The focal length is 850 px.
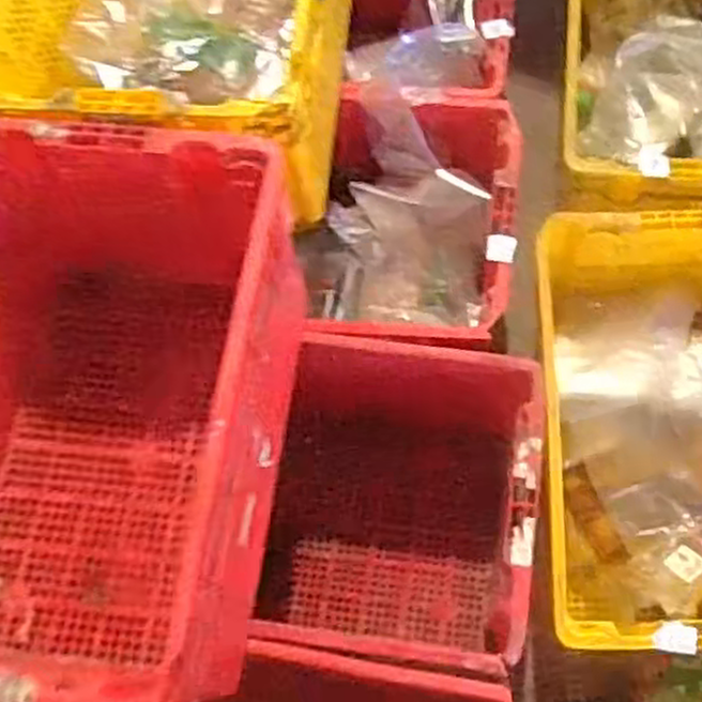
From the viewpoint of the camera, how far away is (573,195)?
1.305 metres

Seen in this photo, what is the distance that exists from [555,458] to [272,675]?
590 mm

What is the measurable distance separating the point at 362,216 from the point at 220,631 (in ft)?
2.221

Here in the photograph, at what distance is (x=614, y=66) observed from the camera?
56.90 inches

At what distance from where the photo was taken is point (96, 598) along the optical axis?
1.068 m

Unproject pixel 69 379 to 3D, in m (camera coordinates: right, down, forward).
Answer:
(-0.358, 0.037, 1.146)

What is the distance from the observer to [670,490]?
115.6cm

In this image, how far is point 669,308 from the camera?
3.996 feet

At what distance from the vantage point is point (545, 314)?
1149 mm

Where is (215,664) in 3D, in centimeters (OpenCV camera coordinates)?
(-13.0, 30.9, 85.9)

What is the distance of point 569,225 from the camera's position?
3.981 feet

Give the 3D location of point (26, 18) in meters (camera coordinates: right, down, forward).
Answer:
(-0.394, -0.410, 1.096)

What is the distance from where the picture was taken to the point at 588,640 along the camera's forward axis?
0.978 metres

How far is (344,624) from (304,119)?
753 mm

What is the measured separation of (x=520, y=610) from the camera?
1008 mm

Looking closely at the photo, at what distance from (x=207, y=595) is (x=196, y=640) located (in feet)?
0.149

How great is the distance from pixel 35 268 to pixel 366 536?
63.6 centimetres

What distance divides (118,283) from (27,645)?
0.446 meters
